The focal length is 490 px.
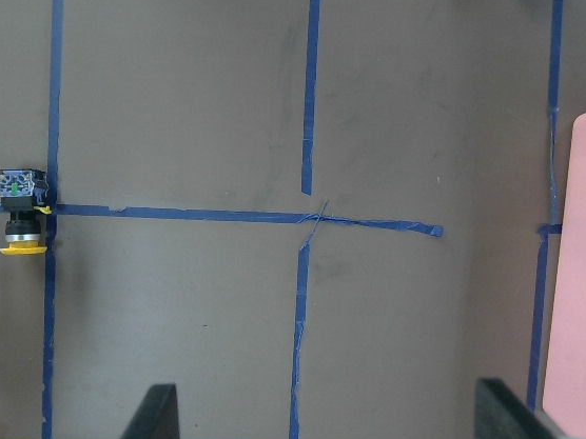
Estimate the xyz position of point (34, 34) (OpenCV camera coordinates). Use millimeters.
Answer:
(-243, -175, 454)

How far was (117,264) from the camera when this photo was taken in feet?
1.538

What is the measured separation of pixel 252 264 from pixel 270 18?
0.772 feet

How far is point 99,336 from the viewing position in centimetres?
47.1

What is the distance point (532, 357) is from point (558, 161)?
0.639 ft

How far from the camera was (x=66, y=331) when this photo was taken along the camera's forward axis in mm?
470

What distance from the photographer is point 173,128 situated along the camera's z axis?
1.521 feet

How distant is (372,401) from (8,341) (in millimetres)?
359

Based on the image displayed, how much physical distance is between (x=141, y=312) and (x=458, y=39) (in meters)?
0.402

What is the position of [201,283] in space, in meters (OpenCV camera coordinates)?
(-0.088, 0.062, 0.472)

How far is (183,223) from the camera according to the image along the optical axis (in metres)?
0.469

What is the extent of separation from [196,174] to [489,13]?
320 millimetres

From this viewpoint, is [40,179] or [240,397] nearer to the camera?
[40,179]

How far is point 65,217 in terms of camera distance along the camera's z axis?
465mm

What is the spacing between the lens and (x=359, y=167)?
0.472 meters

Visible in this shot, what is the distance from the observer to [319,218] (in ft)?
1.553

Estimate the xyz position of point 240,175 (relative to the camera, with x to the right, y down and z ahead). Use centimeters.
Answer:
(-5.0, -4.2, 46.8)

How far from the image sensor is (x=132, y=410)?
476 millimetres

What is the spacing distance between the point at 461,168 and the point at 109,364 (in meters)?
0.391
